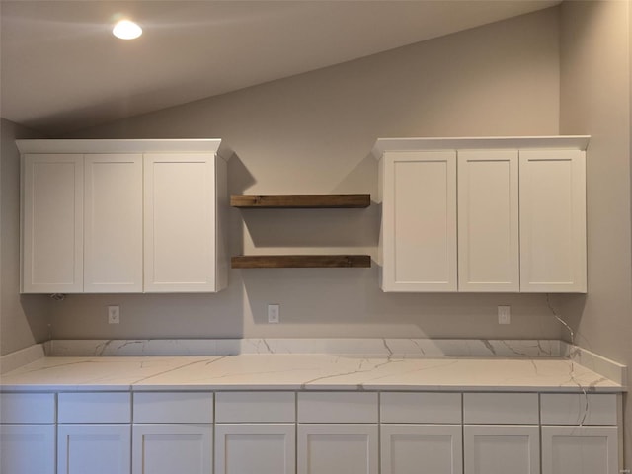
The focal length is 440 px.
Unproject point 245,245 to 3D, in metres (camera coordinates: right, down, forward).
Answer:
(-0.44, 0.05, 2.78)

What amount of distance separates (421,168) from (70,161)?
197cm

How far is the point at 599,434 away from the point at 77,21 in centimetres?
296

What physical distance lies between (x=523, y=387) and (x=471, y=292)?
58 centimetres

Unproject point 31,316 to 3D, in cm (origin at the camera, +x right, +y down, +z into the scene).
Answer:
(-169, 47, 263)

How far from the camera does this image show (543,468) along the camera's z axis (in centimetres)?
212

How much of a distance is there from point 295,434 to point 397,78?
213 centimetres

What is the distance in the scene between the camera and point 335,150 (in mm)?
2775

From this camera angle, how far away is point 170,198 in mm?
2486

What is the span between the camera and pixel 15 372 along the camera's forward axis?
2402mm

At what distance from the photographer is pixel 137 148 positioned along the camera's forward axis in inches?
98.0

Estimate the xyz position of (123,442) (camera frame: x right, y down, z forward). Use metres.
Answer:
(-0.95, 1.01, 2.18)

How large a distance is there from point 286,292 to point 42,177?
1551 mm

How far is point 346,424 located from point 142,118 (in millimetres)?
2173

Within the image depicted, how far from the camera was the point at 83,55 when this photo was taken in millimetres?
2045

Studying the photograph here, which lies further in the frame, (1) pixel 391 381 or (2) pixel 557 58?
(2) pixel 557 58

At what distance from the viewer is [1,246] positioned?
2.39 metres

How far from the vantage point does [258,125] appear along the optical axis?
278 cm

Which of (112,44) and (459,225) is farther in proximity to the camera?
(459,225)

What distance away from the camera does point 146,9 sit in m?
1.80

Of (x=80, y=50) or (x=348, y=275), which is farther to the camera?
(x=348, y=275)
